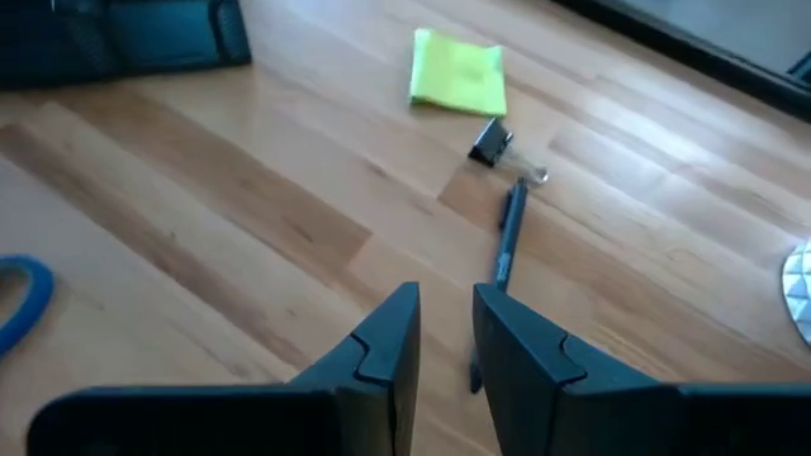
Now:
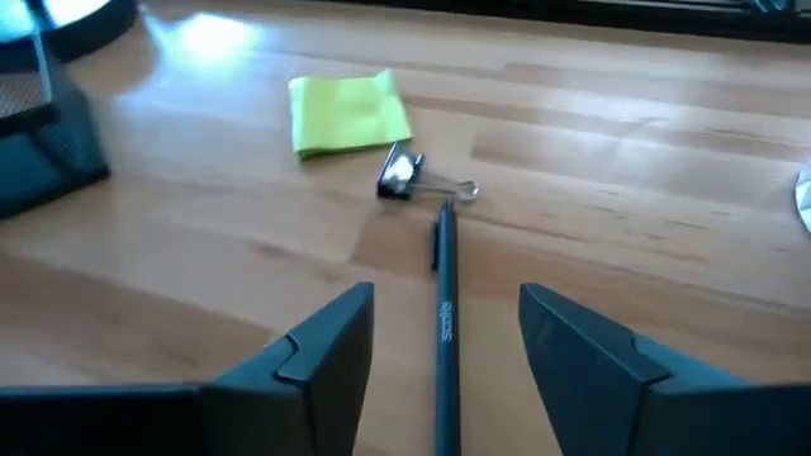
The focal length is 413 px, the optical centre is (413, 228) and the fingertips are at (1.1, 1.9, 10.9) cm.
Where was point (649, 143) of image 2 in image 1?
[691, 184]
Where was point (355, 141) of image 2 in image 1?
[459, 102]
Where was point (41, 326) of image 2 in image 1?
[194, 172]
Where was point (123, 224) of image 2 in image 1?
[261, 110]
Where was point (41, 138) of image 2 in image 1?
[217, 12]
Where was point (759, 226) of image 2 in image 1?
[750, 276]
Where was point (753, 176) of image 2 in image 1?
[760, 237]
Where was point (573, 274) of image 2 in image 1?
[603, 266]
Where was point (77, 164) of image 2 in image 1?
[231, 43]
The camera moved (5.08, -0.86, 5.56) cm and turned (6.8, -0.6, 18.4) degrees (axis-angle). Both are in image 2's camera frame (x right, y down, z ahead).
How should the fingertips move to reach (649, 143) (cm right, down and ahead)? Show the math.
Match in image 1: (691, 184)
Lens distortion: small, but there's too little parallax to triangulate reliably
Depth ~ 26.1 cm
Right of the camera = (x - centre x) * depth / focal length = (649 - 413) * 26.1 / 413 = 14.9 cm
Down from the camera = (y - centre y) * depth / focal length = (143 - 228) * 26.1 / 413 = -5.4 cm
Offset = (right, down, depth) - fingertips = (14.9, -5.4, 26.1) - (1.1, 1.9, 10.9) = (13.8, -7.3, 15.2) cm
Between the fingers? no
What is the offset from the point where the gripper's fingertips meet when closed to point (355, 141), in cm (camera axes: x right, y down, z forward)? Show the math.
Match in image 1: (459, 102)
Lens distortion: small
Without the rotation = (459, 102) rotated by (-6.8, 0.6, -18.4) degrees = (429, 145)
Disparity in x = 429 - 355 = 74 px
Pixels from centre = 429 - 413 = 16 px
Depth = (focal length * move right - pixels from centre * move ahead) / disparity = (413 * 5.08 - 16 * 5.56) / 74 = (2098.04 - 88.96) / 74 = 2009.08 / 74 = 27.1 cm
Right of the camera = (x - centre x) * depth / focal length = (355 - 413) * 27.1 / 413 = -3.8 cm
Down from the camera = (y - centre y) * depth / focal length = (141 - 228) * 27.1 / 413 = -5.7 cm
Offset = (right, down, depth) - fingertips = (-3.8, -5.7, 27.1) - (1.1, 1.9, 10.9) = (-4.9, -7.6, 16.2) cm
Between the fingers? no
